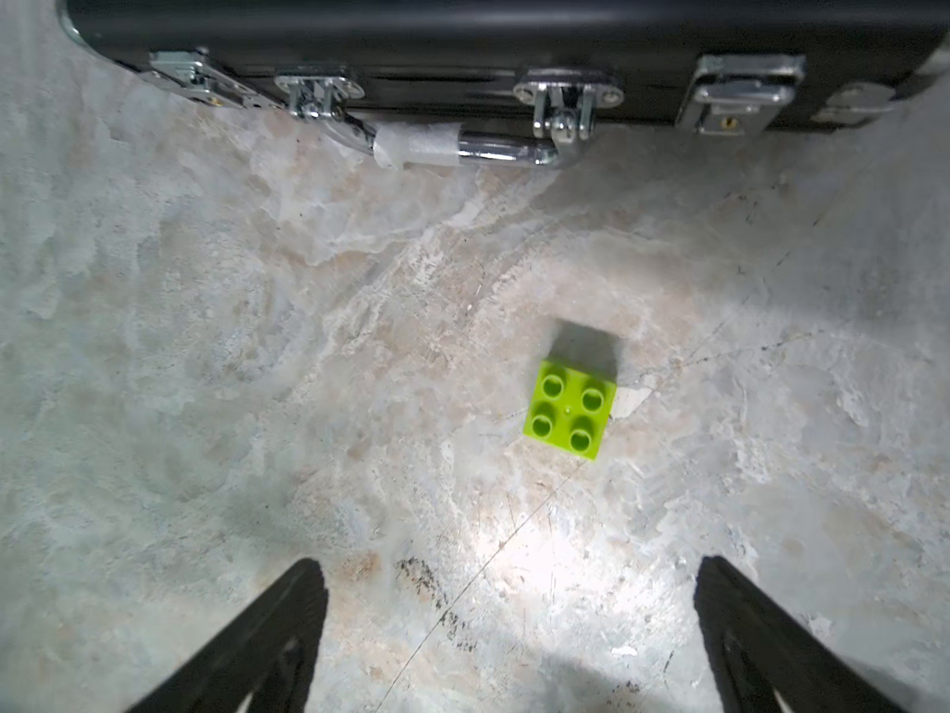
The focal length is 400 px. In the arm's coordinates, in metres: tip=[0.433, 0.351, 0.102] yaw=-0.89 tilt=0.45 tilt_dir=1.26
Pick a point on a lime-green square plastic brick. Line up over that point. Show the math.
Lime-green square plastic brick: pixel (571, 402)
Going straight down, the gripper lands at: (557, 451)
Gap right in the picture ≈ 0.008 m
Gap up in the picture ≈ 0.026 m
Picture right, in the arm's axes = (cos(yaw), sin(yaw)) = (cos(-0.89), sin(-0.89)) = (0.629, -0.777)
Picture up, in the arm's axes = (-sin(yaw), cos(yaw)) = (0.777, 0.629)
Move = gap right · picture right + gap up · picture up = 0.008 · (0.629, -0.777) + 0.026 · (0.777, 0.629) = (0.025, 0.010) m
Goal = tip + move = (0.433, 0.351) + (0.025, 0.010) = (0.458, 0.361) m
Distance to move = √(0.025² + 0.010²) = 0.027 m
Lined up before the move (within 0.02 m)? 0.027 ≥ 0.02, so no
